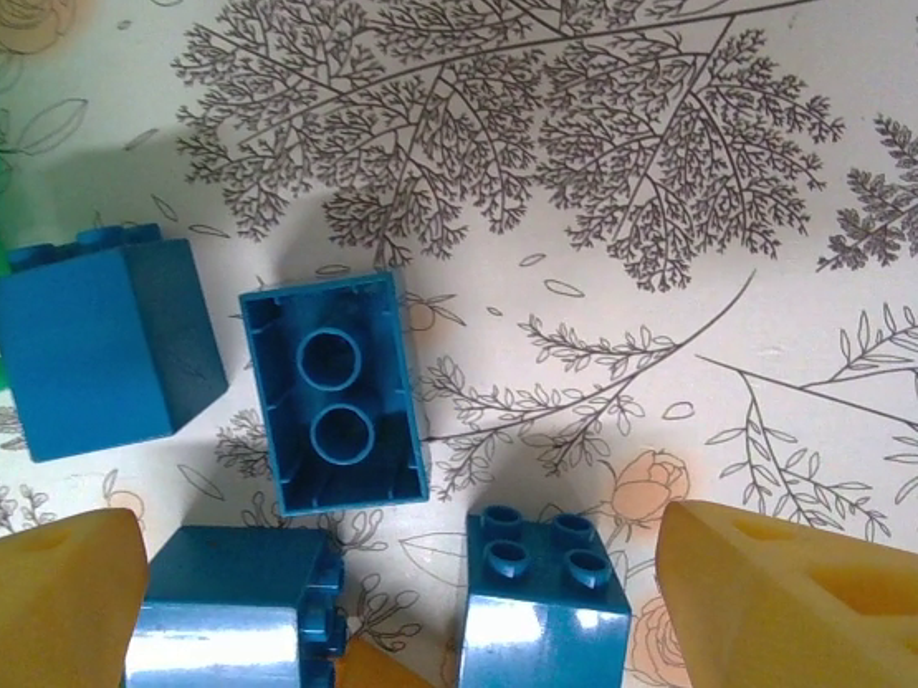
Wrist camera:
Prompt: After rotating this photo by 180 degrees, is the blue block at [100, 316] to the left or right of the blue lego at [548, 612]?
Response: right

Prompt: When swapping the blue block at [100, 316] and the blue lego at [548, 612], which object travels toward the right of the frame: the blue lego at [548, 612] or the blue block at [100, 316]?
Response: the blue block

